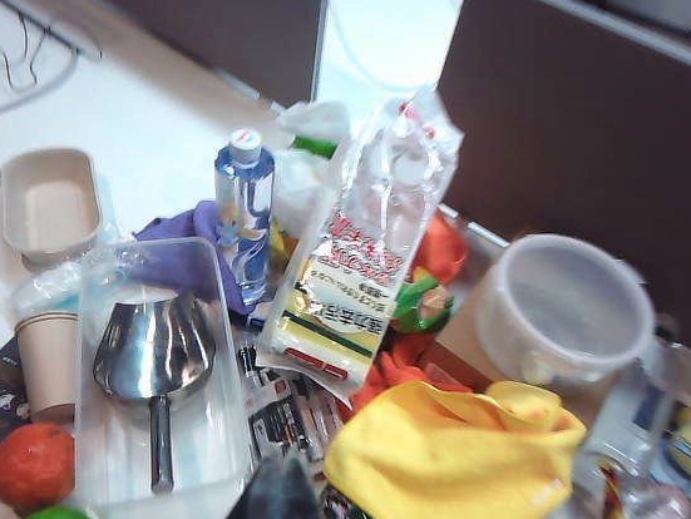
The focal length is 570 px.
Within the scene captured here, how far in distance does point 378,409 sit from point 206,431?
0.186 meters

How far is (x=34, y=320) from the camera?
580 mm

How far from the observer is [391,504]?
0.518 metres

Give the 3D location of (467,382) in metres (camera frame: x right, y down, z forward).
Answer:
(0.128, 0.130, 0.609)

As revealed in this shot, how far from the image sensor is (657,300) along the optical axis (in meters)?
0.719

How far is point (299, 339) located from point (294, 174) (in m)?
0.294

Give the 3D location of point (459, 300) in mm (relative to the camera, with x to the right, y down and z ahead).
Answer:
(151, 54, 763)

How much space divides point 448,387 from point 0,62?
3.012 ft

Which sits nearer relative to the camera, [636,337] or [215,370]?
[636,337]

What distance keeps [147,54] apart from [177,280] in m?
0.555

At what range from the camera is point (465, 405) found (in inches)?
21.22

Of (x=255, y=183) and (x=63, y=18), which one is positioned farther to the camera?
(x=63, y=18)

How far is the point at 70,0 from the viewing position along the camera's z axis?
1.120 meters

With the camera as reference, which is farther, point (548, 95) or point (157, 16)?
point (157, 16)

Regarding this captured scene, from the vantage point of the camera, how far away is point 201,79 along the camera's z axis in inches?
39.85

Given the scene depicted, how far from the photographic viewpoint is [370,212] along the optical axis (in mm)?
585

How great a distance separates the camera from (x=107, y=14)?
3.626 feet
